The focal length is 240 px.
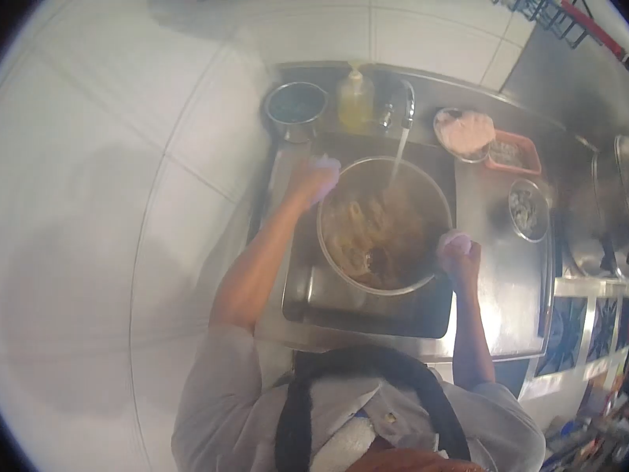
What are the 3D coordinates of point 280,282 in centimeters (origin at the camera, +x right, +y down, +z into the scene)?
(-8.1, 11.1, 56.6)

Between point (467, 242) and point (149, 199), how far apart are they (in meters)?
0.591

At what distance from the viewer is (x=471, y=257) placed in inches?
16.21

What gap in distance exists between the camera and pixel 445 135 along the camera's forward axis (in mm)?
510

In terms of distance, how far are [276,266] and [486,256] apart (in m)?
0.543

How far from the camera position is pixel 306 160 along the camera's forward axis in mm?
487

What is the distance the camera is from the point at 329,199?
64.4 cm

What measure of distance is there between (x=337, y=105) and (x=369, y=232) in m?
0.354

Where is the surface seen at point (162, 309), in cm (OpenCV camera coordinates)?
(-26.3, 12.3, 34.1)

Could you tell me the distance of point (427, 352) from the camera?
49.8 centimetres

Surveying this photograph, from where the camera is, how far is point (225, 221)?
1.721 ft

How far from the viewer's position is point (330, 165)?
50.2 centimetres

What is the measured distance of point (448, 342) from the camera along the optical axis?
47.9cm

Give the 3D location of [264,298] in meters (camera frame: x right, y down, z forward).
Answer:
(-0.083, 0.101, 0.383)

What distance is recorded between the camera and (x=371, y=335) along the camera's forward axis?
53.2 centimetres

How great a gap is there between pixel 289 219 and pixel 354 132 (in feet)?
1.182
